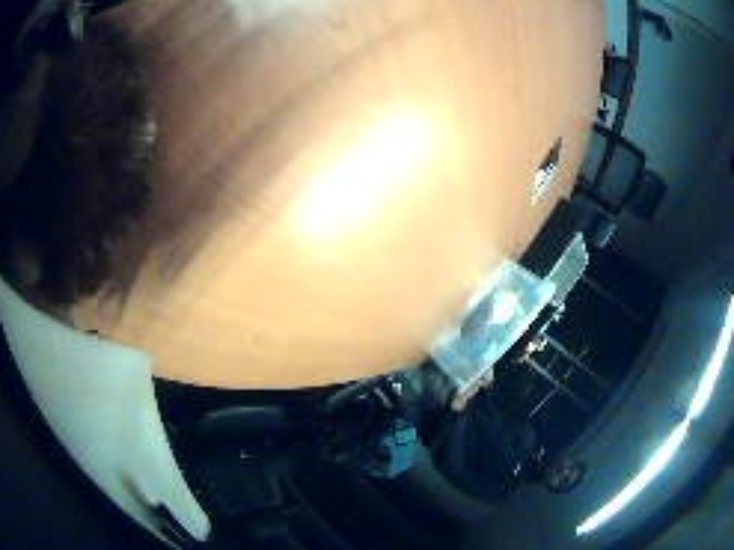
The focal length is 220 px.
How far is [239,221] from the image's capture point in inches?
5.01

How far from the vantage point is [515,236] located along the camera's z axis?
565 mm

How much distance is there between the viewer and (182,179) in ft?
0.299

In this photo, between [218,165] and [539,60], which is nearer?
[218,165]

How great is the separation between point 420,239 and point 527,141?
0.259 meters

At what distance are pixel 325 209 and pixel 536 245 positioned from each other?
1.000 meters

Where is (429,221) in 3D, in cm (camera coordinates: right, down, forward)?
(7.2, -5.9, 24.3)

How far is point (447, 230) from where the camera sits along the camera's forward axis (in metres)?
0.283

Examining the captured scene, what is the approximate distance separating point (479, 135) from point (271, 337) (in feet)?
1.026

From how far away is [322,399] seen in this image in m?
1.557

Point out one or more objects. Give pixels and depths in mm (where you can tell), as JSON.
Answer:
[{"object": "bright light strip", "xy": [661, 462]}, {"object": "pale translucent box", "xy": [497, 322], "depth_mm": 631}, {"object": "table", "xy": [361, 167], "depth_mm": 145}]

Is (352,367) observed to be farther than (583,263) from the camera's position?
No

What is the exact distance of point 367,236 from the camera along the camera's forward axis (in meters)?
0.201

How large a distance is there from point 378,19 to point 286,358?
0.343 meters

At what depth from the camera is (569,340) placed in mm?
3073

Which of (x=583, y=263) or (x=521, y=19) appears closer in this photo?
(x=521, y=19)

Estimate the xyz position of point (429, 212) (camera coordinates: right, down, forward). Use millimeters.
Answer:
(69, -66, 232)

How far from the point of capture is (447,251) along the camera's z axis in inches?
12.80
